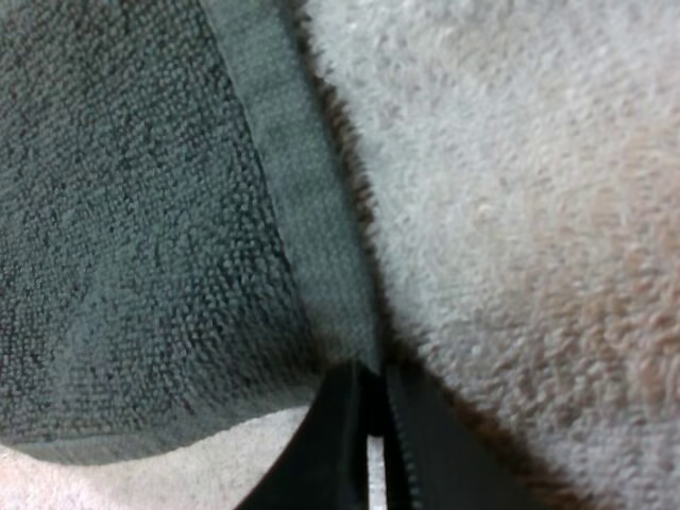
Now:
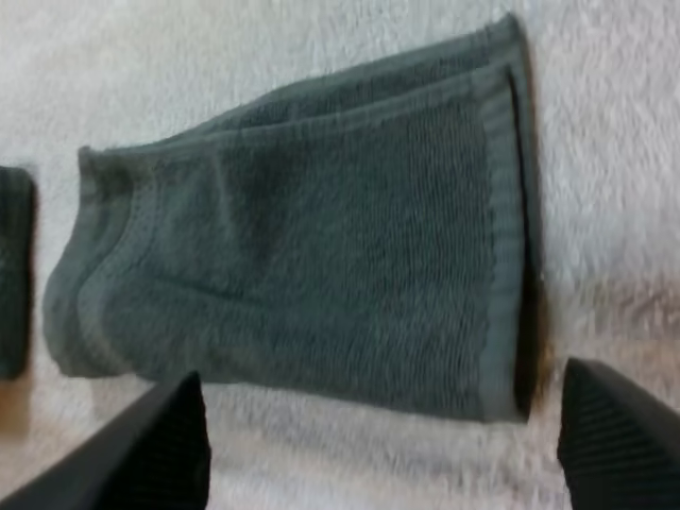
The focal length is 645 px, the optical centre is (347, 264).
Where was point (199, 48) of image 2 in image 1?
out of view
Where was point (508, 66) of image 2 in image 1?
out of view
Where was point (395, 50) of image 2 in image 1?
out of view
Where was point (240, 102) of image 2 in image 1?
out of view
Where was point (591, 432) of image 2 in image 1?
on the gripper
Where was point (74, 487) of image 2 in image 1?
on the gripper
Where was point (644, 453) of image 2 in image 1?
on the gripper
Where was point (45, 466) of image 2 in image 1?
out of view
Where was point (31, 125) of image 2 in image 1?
out of view
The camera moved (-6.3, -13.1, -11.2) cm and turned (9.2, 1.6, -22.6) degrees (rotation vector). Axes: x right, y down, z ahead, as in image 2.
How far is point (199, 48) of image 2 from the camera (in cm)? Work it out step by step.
Match in image 1: out of view, so can't triangulate
Estimated depth ≈ 36.9 cm
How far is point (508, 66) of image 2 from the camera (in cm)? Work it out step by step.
Match in image 1: out of view, so can't triangulate
Estimated depth ≈ 25.1 cm
